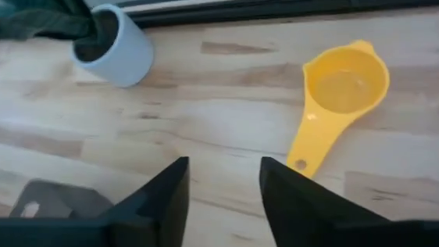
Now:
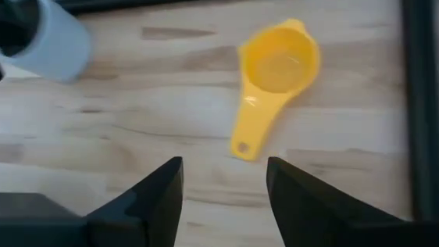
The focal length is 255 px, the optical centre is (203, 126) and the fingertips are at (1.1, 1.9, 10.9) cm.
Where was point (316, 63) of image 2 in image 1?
[383, 85]
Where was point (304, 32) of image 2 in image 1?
[372, 54]
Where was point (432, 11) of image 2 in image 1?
out of view
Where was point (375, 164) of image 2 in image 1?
out of view
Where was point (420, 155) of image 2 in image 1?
out of view
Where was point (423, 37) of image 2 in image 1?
out of view
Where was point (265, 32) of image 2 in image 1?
[332, 52]
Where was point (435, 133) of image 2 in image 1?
out of view
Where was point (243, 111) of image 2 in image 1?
[304, 128]
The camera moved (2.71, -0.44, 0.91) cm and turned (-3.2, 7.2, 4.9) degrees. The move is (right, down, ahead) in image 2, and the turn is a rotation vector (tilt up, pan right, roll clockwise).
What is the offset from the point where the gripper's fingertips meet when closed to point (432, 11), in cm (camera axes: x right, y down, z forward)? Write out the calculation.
Match in image 1: out of view, so can't triangulate
Depth by eye ≈ 23.4 cm
Right of the camera ≈ 21.3 cm
Down from the camera ≈ -10.7 cm
From the fingertips = (right, down, depth) - fingertips = (21.3, -10.7, 23.4) - (1.1, 1.9, 10.9) = (20.2, -12.6, 12.5) cm
Would closing now pinch that exact spot? no
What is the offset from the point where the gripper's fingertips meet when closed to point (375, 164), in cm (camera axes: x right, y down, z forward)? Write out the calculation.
Match in image 1: out of view, so can't triangulate
Depth by eye ≈ 23.9 cm
Right of the camera ≈ 16.3 cm
Down from the camera ≈ 3.6 cm
From the fingertips = (right, down, depth) - fingertips = (16.3, 3.6, 23.9) - (1.1, 1.9, 10.9) = (15.2, 1.7, 13.0) cm
Would closing now pinch that exact spot? no
